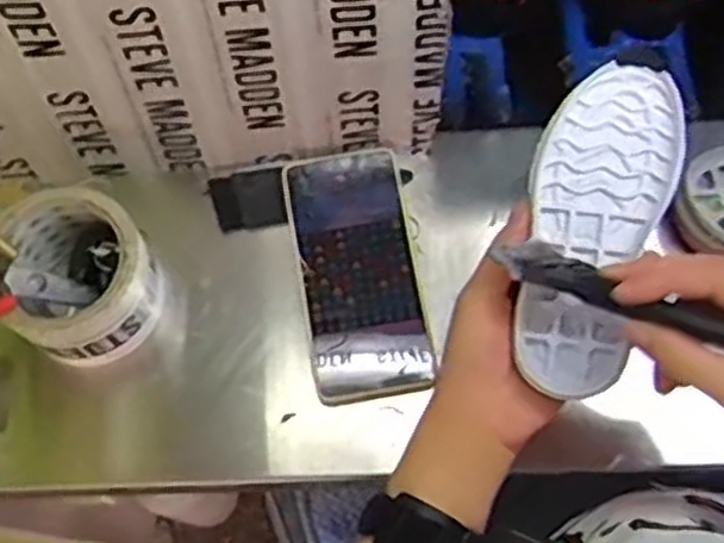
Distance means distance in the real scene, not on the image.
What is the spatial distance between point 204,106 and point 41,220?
127mm

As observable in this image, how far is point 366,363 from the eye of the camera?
1.924 ft

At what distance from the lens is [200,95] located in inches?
22.78

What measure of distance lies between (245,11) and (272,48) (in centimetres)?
3.3

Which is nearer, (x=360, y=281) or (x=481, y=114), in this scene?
(x=360, y=281)

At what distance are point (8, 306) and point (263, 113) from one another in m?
0.20

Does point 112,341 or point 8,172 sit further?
point 8,172

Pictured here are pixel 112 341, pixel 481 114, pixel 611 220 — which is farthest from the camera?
pixel 481 114

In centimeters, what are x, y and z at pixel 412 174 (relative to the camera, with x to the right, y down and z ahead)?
(3.6, -6.8, 64.2)

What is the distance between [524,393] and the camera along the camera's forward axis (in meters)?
0.48

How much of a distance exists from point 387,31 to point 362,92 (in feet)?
0.19

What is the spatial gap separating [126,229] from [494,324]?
233 millimetres

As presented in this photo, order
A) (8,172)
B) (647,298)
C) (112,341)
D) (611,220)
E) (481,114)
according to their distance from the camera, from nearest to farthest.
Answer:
1. (647,298)
2. (611,220)
3. (112,341)
4. (8,172)
5. (481,114)

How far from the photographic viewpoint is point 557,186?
0.48 meters

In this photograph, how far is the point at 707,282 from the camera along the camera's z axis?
40.7 cm

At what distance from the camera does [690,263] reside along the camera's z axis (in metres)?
0.42

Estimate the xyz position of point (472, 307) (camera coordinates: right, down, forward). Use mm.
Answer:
(58, 19, 483)

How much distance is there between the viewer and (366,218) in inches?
24.16

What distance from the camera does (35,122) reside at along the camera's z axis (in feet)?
1.95

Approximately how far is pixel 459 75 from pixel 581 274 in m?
0.32

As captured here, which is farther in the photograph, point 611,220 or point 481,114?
point 481,114

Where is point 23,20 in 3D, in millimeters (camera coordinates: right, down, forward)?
(-192, -142, 513)

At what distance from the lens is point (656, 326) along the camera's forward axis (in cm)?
41.9
